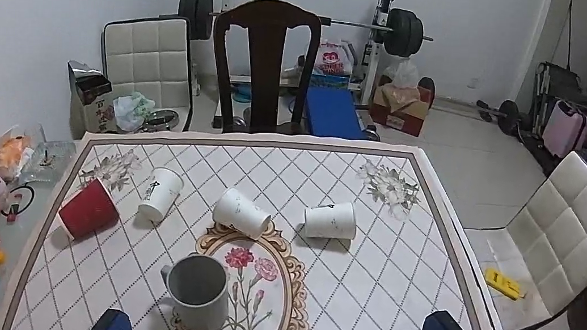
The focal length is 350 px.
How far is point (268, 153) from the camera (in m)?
0.83
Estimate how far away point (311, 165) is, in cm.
80.8
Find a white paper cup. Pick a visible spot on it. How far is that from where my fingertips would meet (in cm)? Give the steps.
Where the fingertips would meet: pixel (279, 309), depth: about 12.9 cm
White paper cup: pixel (232, 210), depth: about 61.4 cm
Ahead = object depth - fingertip depth = 61.4 - 12.9 = 48.5 cm
Right of the fingertips: about -7.8 cm
Down from the fingertips: about -4.2 cm
Total distance = sqrt(ahead^2 + right^2 + down^2) = sqrt(48.5^2 + (-7.8)^2 + (-4.2)^2) = 49.3 cm
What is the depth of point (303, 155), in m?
0.83
